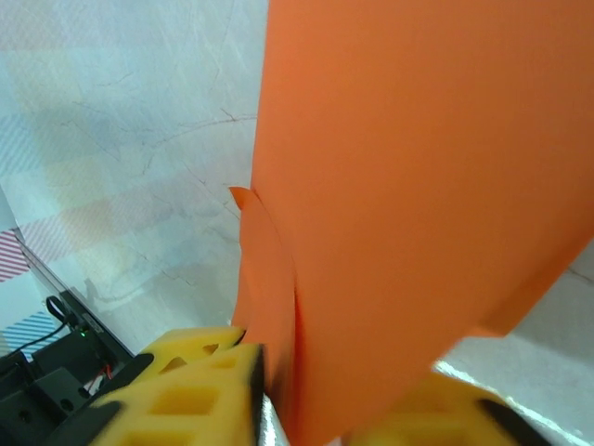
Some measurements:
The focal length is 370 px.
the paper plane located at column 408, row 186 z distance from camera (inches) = 3
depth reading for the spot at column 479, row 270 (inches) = 3
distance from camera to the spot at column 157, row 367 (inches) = 5
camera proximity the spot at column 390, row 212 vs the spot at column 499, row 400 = spot at column 499, row 400
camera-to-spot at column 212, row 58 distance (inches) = 5
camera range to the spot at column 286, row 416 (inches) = 3
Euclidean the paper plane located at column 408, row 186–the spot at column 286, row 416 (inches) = 2
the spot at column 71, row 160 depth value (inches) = 11
